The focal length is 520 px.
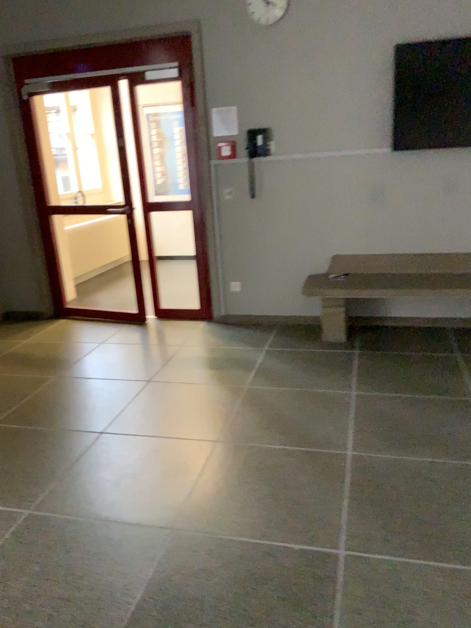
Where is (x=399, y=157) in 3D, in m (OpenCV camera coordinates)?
(1.27, -1.15, 3.97)

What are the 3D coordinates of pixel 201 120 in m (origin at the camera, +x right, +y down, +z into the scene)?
(-0.27, -1.53, 4.25)

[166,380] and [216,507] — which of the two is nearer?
[216,507]

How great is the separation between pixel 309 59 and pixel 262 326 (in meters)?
2.15

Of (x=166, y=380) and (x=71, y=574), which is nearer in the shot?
(x=71, y=574)

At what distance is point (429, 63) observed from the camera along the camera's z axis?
12.0ft

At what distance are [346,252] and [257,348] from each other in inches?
43.0

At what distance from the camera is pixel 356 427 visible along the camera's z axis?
2807mm

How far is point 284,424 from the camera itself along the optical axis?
2.89 m

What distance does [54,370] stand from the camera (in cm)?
382

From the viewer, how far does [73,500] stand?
2.35m

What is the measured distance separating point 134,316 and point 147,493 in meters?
2.64

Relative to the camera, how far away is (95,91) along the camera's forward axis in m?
4.52

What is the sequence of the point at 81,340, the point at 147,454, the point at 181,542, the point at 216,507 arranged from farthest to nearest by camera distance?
the point at 81,340 > the point at 147,454 > the point at 216,507 > the point at 181,542

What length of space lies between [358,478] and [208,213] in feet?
9.02

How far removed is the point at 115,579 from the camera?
6.24ft

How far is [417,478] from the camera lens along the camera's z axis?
2348 mm

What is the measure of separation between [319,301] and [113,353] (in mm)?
1685

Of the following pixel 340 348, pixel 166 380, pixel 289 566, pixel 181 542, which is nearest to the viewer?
pixel 289 566

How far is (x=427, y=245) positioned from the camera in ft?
13.4

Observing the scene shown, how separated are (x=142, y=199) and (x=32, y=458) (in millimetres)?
2591

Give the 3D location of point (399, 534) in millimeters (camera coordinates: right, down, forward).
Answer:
(643, 886, 2016)

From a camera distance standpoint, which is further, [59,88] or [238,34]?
[59,88]
